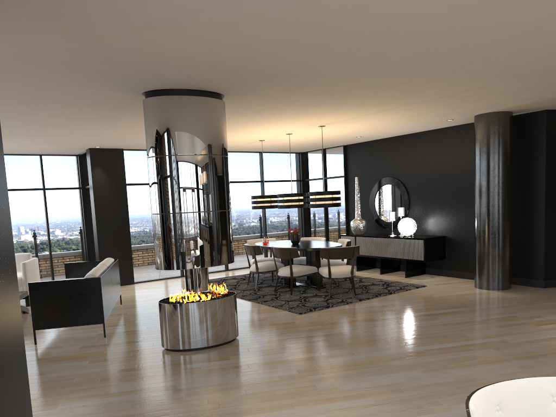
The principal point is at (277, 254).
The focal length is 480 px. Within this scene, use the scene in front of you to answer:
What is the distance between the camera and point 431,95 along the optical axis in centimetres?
578

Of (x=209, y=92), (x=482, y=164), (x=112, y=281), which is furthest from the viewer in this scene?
(x=482, y=164)

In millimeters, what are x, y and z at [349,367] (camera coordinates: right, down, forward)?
(665, 1049, 4431)

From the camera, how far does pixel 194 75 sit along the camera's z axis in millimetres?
4366

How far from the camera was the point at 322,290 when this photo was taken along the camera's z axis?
26.7 ft

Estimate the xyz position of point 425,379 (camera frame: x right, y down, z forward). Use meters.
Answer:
(1.26, 1.06, 4.07)

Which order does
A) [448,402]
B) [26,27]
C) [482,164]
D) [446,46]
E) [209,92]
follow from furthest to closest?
[482,164], [209,92], [446,46], [448,402], [26,27]

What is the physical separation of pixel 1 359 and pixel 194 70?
9.60 feet

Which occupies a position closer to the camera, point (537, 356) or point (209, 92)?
point (537, 356)

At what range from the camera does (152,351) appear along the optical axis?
522 cm

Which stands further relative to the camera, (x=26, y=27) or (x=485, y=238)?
(x=485, y=238)

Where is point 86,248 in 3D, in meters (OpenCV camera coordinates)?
(-4.17, -0.12, 10.42)

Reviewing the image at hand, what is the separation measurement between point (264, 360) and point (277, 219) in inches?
289

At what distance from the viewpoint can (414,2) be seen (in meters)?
2.96

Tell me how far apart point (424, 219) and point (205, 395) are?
658 cm

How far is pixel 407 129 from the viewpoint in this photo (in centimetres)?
873

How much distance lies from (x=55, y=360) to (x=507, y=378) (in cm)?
440

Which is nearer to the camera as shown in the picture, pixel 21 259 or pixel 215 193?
pixel 215 193

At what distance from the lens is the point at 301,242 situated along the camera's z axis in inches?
347

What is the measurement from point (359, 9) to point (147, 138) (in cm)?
272

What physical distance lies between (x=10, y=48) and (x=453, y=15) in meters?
3.09

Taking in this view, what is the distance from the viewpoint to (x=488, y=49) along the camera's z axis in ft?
13.2

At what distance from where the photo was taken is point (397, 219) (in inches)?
385
